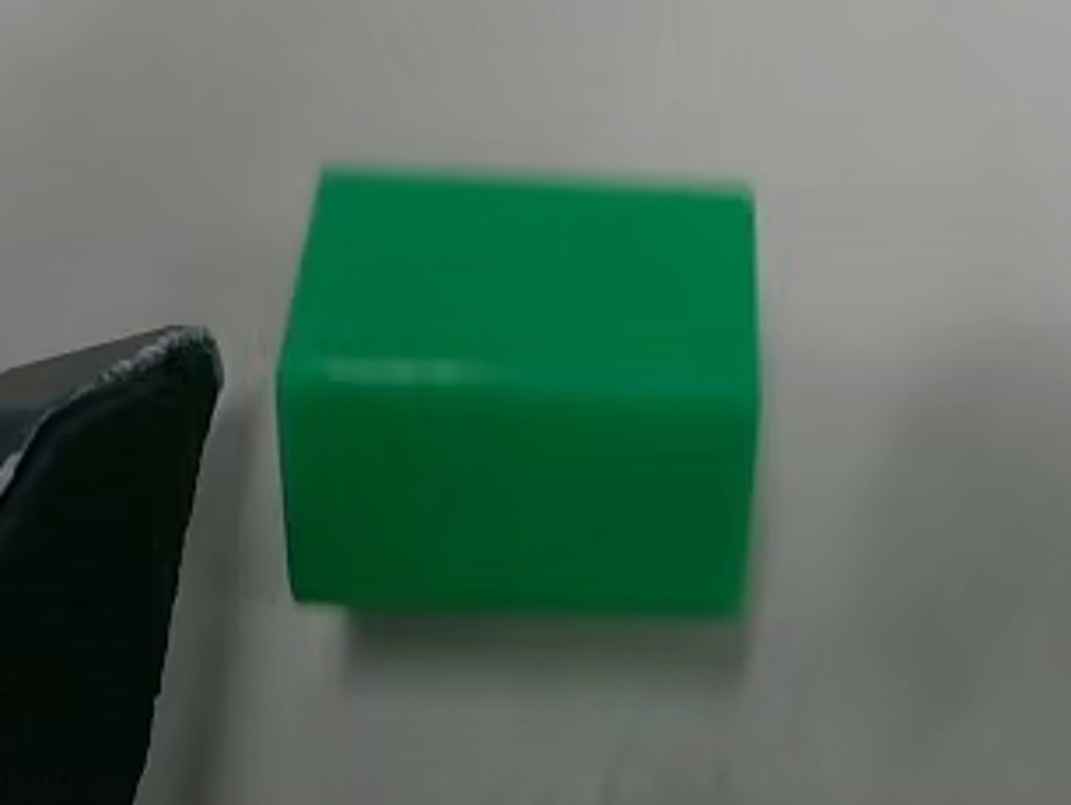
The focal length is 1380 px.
Operator: Quick check: the green block wider than 70 mm? True or false?
Robot: false
Operator: What is the distance between the camera and the green block in millimetres?
Robot: 83
